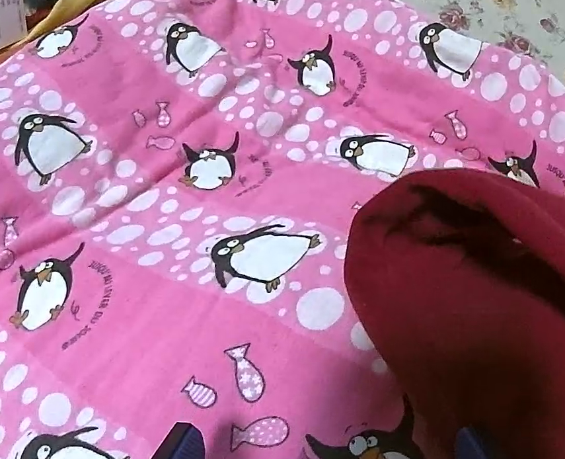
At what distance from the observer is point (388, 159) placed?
0.29 m

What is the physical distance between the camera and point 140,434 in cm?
12.4

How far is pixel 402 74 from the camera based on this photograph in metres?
0.30

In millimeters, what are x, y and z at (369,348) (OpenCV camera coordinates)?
(35, 47, 155)

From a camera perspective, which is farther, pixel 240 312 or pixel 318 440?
pixel 240 312

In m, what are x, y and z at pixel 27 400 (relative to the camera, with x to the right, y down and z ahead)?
(-0.113, 0.065, 0.139)

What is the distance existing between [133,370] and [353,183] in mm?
173

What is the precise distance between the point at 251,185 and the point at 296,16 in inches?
7.33

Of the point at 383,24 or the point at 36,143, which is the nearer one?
the point at 36,143

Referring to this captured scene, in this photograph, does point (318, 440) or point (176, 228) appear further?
point (176, 228)

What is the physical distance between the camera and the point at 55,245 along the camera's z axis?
217 mm

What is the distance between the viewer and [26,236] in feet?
0.71

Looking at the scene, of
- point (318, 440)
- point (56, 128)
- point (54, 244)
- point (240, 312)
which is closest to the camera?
point (318, 440)

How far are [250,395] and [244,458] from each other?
25mm

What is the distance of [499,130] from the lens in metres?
0.27

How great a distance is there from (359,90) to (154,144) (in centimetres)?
16.4

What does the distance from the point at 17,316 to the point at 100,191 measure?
10.1 centimetres

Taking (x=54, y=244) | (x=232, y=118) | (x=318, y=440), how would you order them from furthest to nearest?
(x=232, y=118)
(x=54, y=244)
(x=318, y=440)

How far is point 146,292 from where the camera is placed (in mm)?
186

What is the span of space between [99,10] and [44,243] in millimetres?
212

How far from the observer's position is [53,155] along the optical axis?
23.8 cm

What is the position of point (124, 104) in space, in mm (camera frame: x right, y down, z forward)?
(-116, -96, 276)

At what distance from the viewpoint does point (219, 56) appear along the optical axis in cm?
31.1
